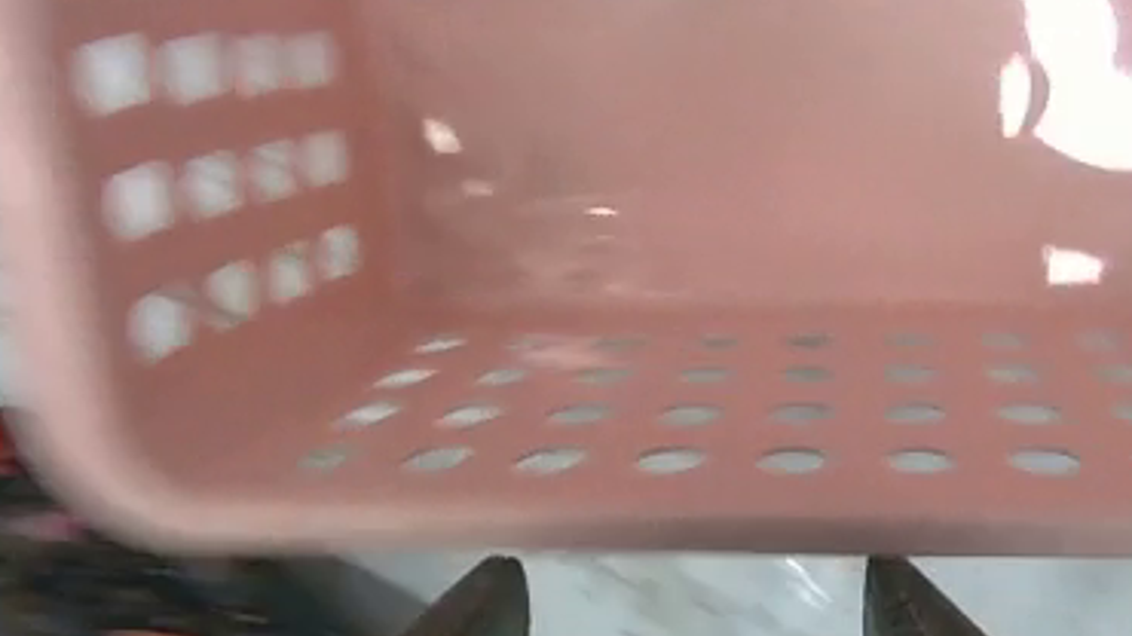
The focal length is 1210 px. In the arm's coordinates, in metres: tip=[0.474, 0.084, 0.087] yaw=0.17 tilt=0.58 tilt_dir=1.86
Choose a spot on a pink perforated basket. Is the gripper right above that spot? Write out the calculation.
Pink perforated basket: at (775, 114)
Going straight down, the gripper lands at: (740, 416)
Error right in the picture ≈ 0.007 m
Error up in the picture ≈ 0.053 m
Picture right, in the arm's axes = (cos(yaw), sin(yaw)) = (cos(0.17), sin(0.17)) = (0.986, 0.169)
Picture up, in the arm's axes = (-sin(yaw), cos(yaw)) = (-0.169, 0.986)
Move = error right · picture right + error up · picture up = 0.007 · (0.986, 0.169) + 0.053 · (-0.169, 0.986) = (-0.002, 0.053) m
Target = tip + move = (0.474, 0.084) + (-0.002, 0.053) = (0.472, 0.137) m
Distance to move = √((-0.002)² + 0.053²) = 0.053 m
Lined up (within 0.02 m)? 0.053 ≥ 0.02, so no
